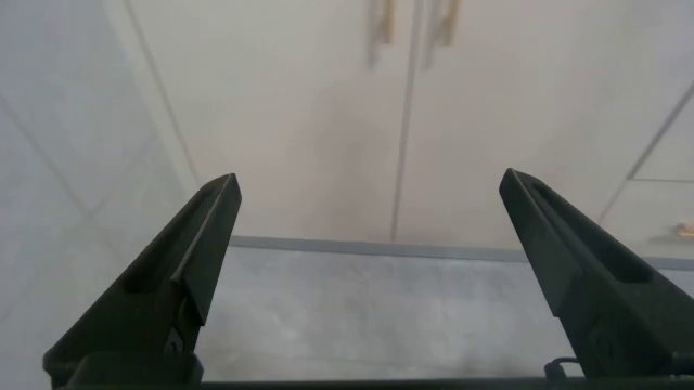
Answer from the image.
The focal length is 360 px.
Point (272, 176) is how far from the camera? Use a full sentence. Seen from the camera, point (272, 176) lies at a depth of 64.6 centimeters.
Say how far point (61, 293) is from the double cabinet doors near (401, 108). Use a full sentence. The 3D distance between point (61, 293) and the double cabinet doors near (401, 108) comes to 51.9 centimeters.
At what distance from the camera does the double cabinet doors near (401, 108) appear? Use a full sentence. The distance between the lens and the double cabinet doors near (401, 108) is 54.1 centimeters.
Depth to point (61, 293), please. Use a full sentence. The range from the camera to point (61, 293) is 43.9 centimeters.
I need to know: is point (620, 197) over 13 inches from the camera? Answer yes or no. Yes.
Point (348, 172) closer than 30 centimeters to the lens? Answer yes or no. No.
